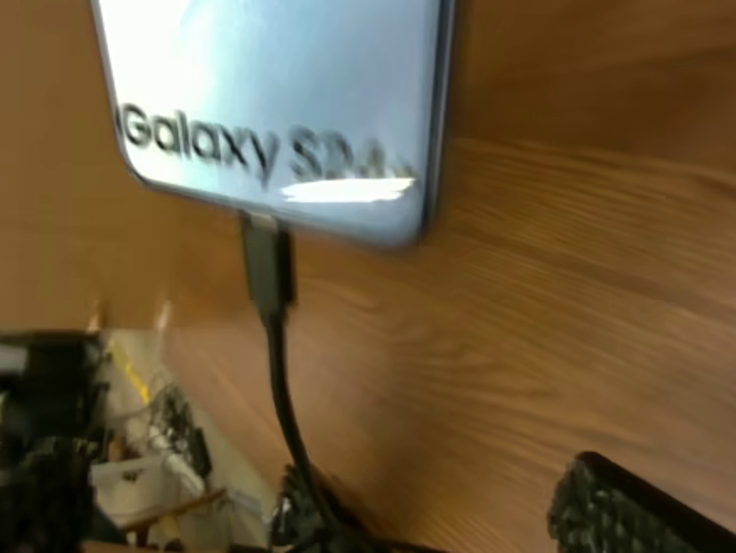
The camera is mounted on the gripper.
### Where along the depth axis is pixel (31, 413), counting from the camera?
~294.3 centimetres

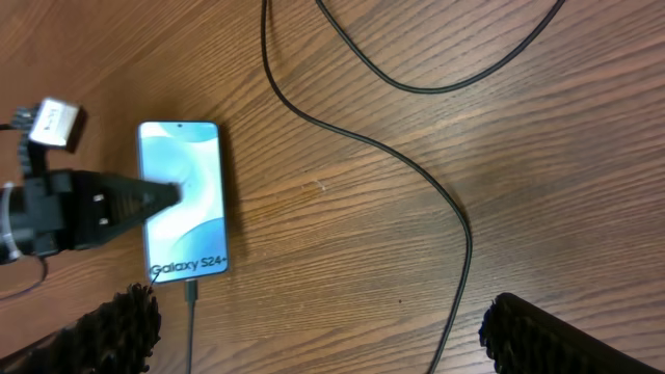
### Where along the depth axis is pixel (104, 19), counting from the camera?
~42.1 centimetres

